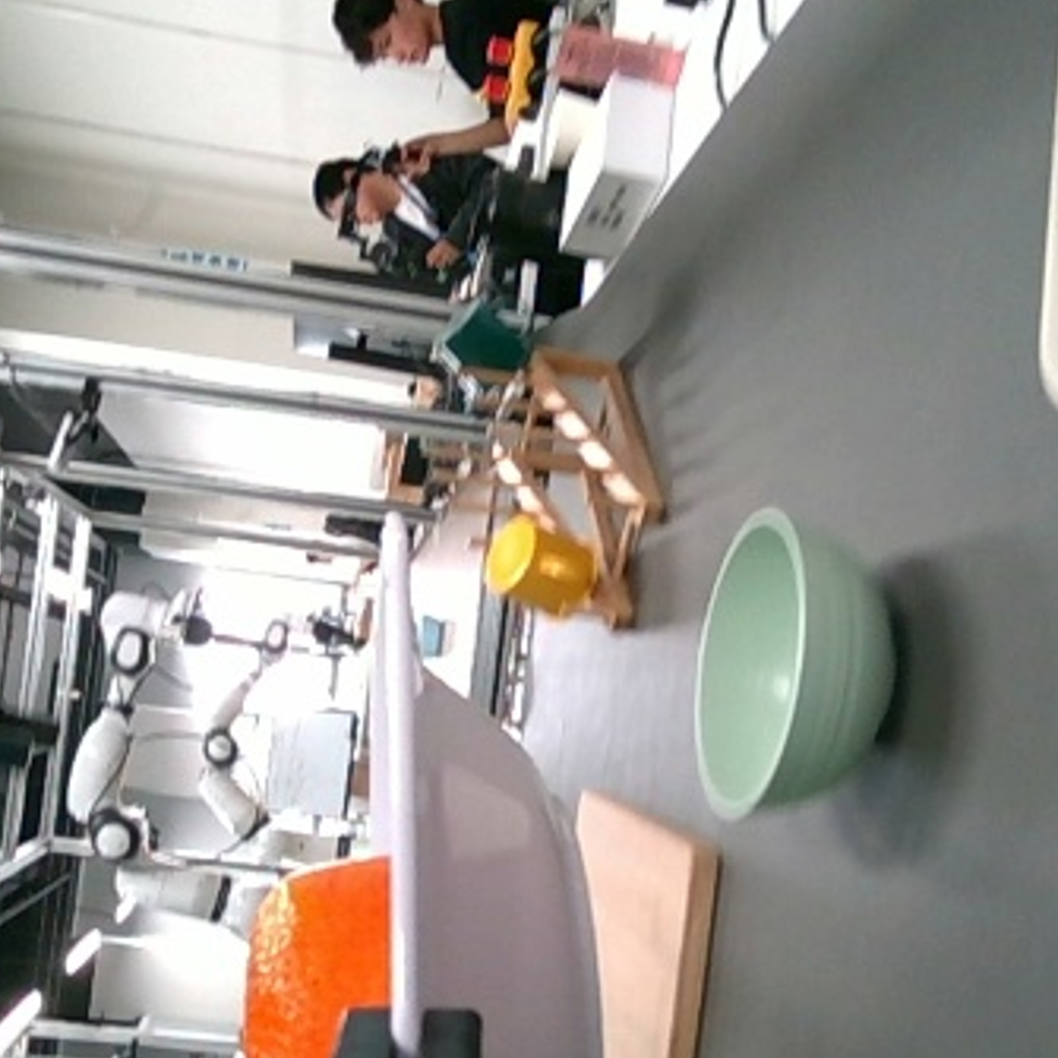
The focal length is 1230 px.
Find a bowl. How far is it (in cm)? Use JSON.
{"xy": [806, 702], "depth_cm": 48.0}
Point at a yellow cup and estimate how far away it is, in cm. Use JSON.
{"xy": [538, 566], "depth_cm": 99.2}
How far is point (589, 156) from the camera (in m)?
1.183
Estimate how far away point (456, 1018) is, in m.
0.155
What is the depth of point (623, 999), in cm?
81.6
